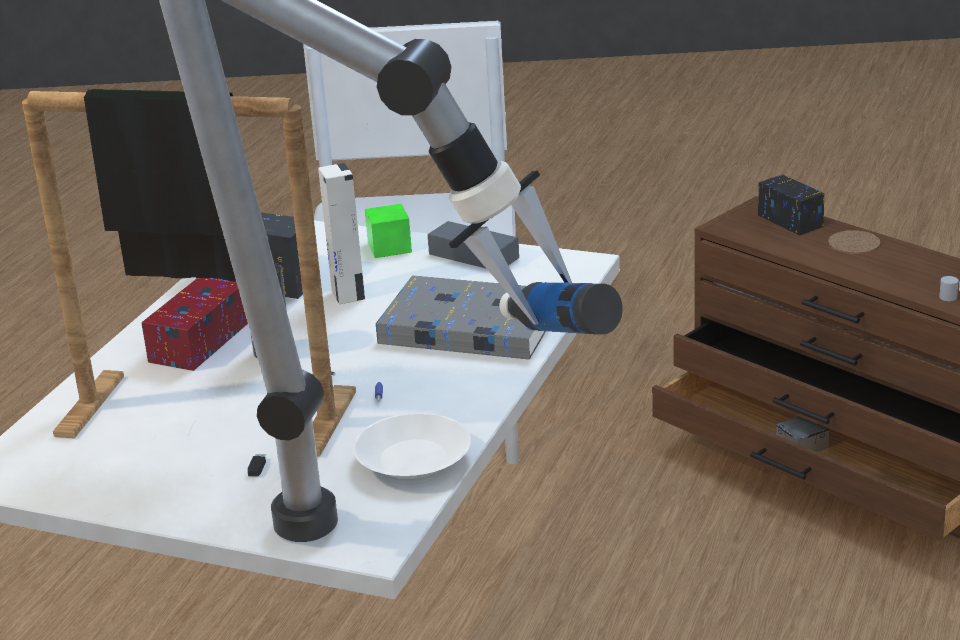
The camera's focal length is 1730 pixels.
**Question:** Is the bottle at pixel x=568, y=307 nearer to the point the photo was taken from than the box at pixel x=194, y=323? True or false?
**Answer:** True

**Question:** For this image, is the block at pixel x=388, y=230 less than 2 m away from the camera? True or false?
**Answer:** False

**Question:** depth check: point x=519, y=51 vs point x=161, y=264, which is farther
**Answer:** point x=519, y=51

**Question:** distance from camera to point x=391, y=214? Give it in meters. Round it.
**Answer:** 2.7

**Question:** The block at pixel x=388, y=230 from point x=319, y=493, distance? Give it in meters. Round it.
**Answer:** 0.7

